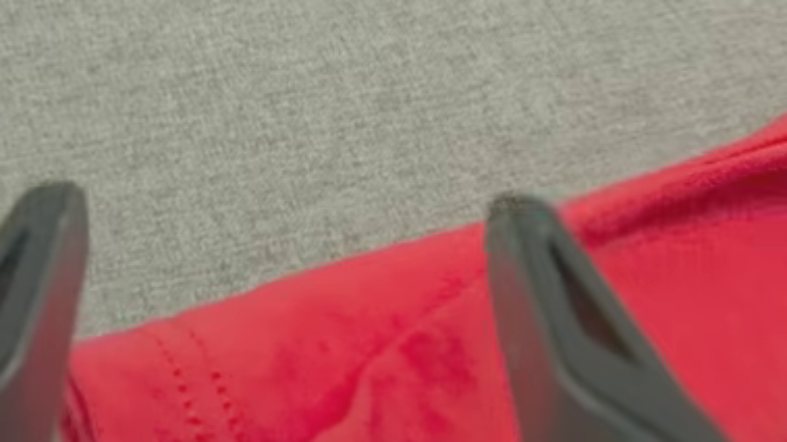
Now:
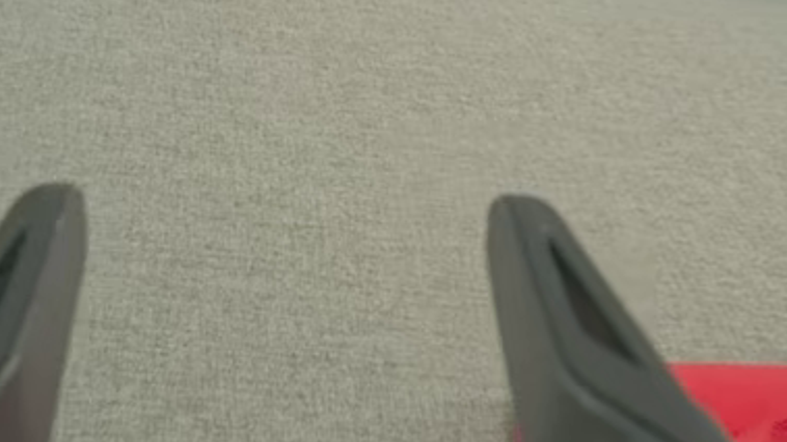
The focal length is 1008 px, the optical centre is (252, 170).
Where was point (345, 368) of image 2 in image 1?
[295, 261]
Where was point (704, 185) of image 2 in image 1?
out of view
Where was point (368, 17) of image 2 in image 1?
out of view
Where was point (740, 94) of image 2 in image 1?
out of view
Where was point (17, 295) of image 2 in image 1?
on the gripper
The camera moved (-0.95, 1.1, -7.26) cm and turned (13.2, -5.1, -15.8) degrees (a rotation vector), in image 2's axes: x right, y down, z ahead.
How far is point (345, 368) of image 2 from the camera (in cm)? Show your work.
In image 1: (295, 261)
Lens distortion: small
With the camera's turn undone = (295, 261) rotated by (-13.2, 5.1, 15.8) degrees = (328, 525)
Disparity in y = 525 − 368 = 157 px
Pixels from centre = 525 − 170 = 355 px
Depth = (focal length × move down − pixels from centre × move ahead) / disparity = (1008 × 1.1 − 355 × (-7.26)) / 157 = (1108.8 − (-2577.3)) / 157 = 3686.1 / 157 = 23.5 cm
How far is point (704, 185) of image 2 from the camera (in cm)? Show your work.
In image 1: out of view, so can't triangulate
Depth by eye ≈ 31.7 cm
